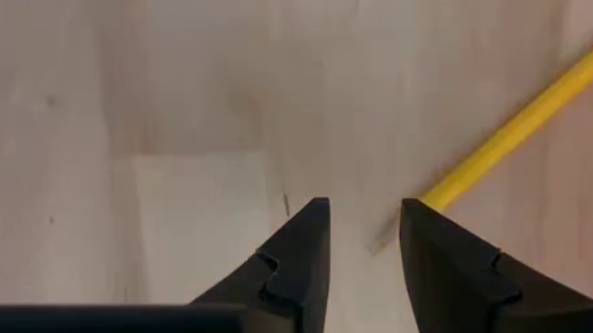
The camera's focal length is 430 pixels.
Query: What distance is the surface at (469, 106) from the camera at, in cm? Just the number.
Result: 13
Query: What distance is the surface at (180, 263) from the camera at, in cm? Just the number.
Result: 14
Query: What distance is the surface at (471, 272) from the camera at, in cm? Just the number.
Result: 7
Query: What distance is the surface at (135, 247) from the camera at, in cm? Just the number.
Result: 14
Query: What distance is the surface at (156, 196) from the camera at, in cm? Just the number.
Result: 14
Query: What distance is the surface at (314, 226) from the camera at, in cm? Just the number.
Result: 9
